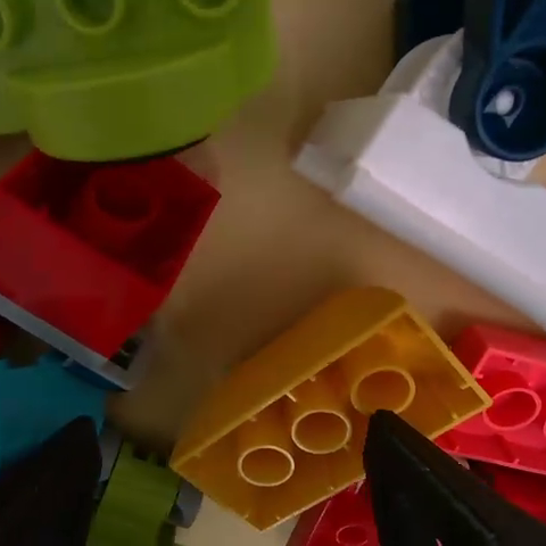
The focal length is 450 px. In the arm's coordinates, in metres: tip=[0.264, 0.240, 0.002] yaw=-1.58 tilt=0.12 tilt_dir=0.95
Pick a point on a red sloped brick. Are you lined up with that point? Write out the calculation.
Red sloped brick: at (90, 256)
Where the gripper would land: (236, 420)
Gap right in the picture: about -0.022 m
Gap up in the picture: about 0.044 m
Picture right, in the arm's axes = (cos(yaw), sin(yaw)) = (cos(-1.58), sin(-1.58)) = (-0.009, -1.000)
Picture up, in the arm's axes = (-sin(yaw), cos(yaw)) = (1.000, -0.009)
Move = gap right * picture right + gap up * picture up = -0.022 * (-0.009, -1.000) + 0.044 * (1.000, -0.009) = (0.044, 0.022) m
New position = tip + move = (0.264, 0.240) + (0.044, 0.022) = (0.308, 0.262) m
Length of the move = sqrt(0.044^2 + 0.022^2) = 0.049 m
Lined up (within 0.02 m)? 0.049 >= 0.02, so no
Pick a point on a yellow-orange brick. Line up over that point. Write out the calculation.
Yellow-orange brick: at (317, 410)
Where the gripper would land: (236, 420)
Gap right in the picture: about 0.018 m
Gap up in the picture: about 0.006 m
Picture right, in the arm's axes = (cos(yaw), sin(yaw)) = (cos(-1.58), sin(-1.58)) = (-0.009, -1.000)
Picture up, in the arm's axes = (-sin(yaw), cos(yaw)) = (1.000, -0.009)
Move = gap right * picture right + gap up * picture up = 0.018 * (-0.009, -1.000) + 0.006 * (1.000, -0.009) = (0.006, -0.018) m
New position = tip + move = (0.264, 0.240) + (0.006, -0.018) = (0.270, 0.222) m
Length of the move = sqrt(0.006^2 + (-0.018)^2) = 0.019 m
Lined up already (within 0.02 m)? 0.019 < 0.02, so yes
